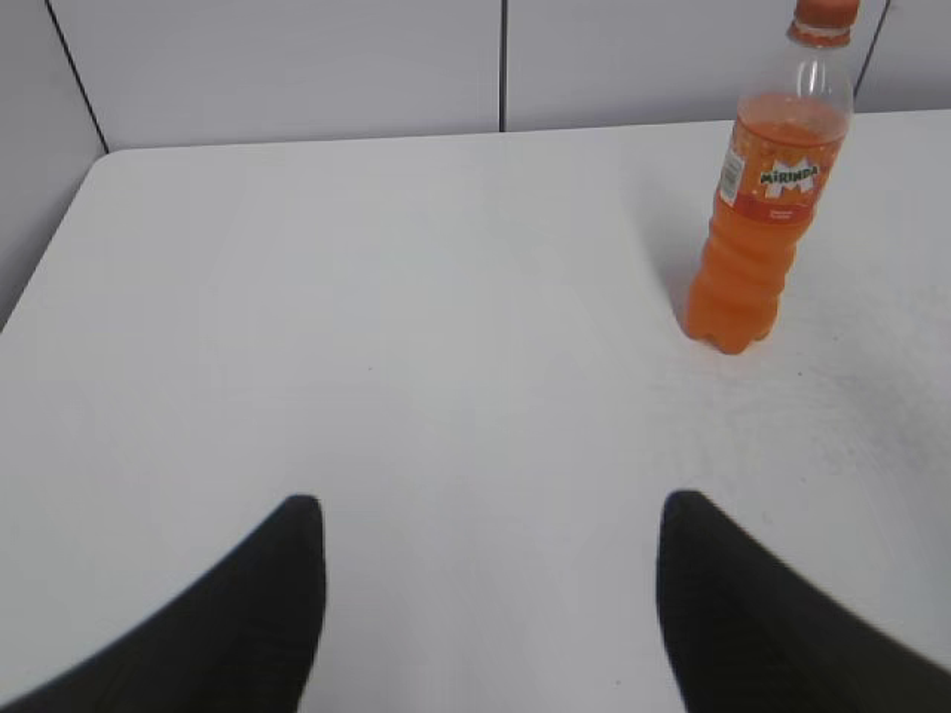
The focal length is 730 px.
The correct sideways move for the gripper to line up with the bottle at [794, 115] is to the right.
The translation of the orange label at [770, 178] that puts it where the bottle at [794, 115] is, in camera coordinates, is 0.5cm right, 3.1cm up and 1.9cm back.
